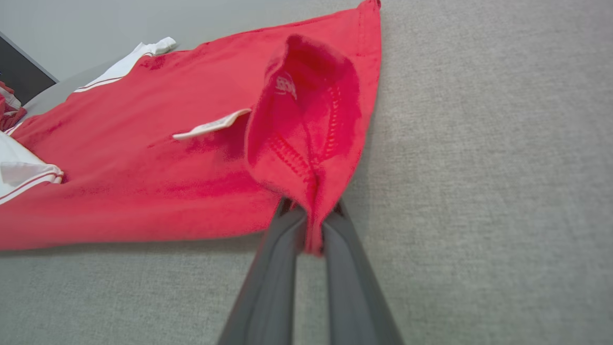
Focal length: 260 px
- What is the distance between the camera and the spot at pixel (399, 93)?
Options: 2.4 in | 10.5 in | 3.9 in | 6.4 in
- 6.4 in
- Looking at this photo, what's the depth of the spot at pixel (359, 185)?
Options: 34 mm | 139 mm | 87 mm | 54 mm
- 139 mm
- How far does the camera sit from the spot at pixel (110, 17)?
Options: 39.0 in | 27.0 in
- 27.0 in
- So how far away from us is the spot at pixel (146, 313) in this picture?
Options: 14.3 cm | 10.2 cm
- 14.3 cm
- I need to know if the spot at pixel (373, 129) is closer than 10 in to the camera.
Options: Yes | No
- Yes
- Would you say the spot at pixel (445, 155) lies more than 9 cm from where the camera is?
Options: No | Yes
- Yes
